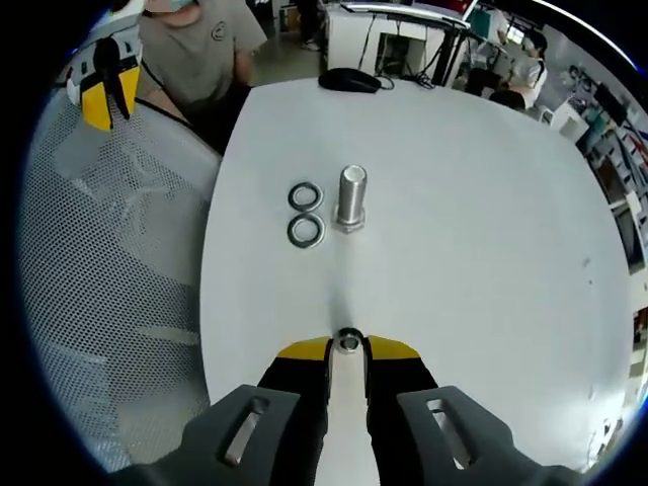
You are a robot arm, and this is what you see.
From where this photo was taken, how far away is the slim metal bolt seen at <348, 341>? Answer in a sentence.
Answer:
Relative to the camera, the slim metal bolt seen at <348, 341> sits at a depth of 120 mm.
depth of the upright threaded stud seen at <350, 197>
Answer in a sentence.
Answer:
From the viewpoint of this photo, the upright threaded stud seen at <350, 197> is 158 mm away.
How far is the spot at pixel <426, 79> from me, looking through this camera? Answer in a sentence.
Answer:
Seen from the camera, the spot at pixel <426, 79> lies at a depth of 330 mm.
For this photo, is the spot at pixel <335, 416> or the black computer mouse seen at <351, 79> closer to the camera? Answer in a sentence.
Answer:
Comparing the spot at pixel <335, 416> and the black computer mouse seen at <351, 79>, the smaller distance from the camera belongs to the spot at pixel <335, 416>.
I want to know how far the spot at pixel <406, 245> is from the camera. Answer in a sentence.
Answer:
Relative to the camera, the spot at pixel <406, 245> sits at a depth of 196 mm.
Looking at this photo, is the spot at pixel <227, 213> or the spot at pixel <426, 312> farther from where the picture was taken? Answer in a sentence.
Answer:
Between the spot at pixel <227, 213> and the spot at pixel <426, 312>, the greater distance from the camera belongs to the spot at pixel <227, 213>.
